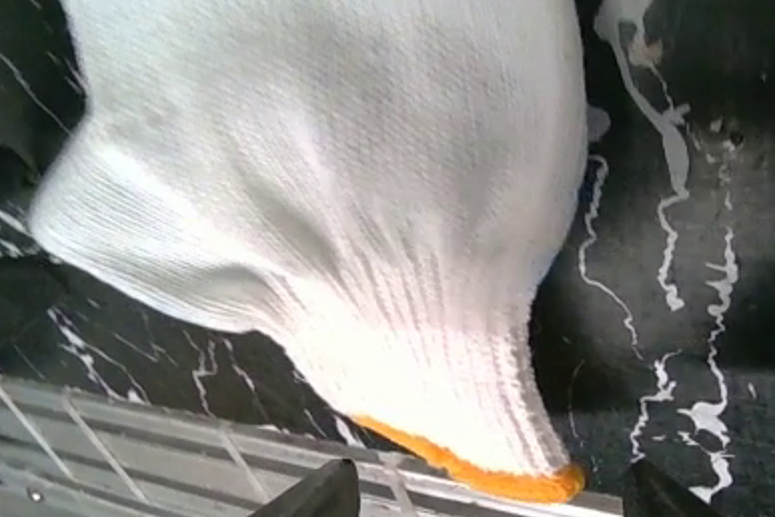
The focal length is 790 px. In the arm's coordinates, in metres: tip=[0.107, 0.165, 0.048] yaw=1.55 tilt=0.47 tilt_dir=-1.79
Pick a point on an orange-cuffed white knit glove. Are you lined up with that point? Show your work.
Orange-cuffed white knit glove: pixel (323, 153)
Going straight down, the gripper lands at: (534, 407)
Gap right in the picture ≈ -0.042 m
Gap up in the picture ≈ 0.047 m
Picture right, in the arm's axes = (cos(yaw), sin(yaw)) = (cos(1.55), sin(1.55)) = (0.021, 1.000)
Picture up, in the arm's axes = (-sin(yaw), cos(yaw)) = (-1.000, 0.021)
Move = gap right × picture right + gap up × picture up = -0.042 × (0.021, 1.000) + 0.047 × (-1.000, 0.021) = (-0.048, -0.041) m
New position = tip + move = (0.107, 0.165) + (-0.048, -0.041) = (0.059, 0.124) m
Length of the move = √((-0.048)² + (-0.041)²) = 0.063 m
Lined up (within 0.02 m)? 0.063 ≥ 0.02, so no
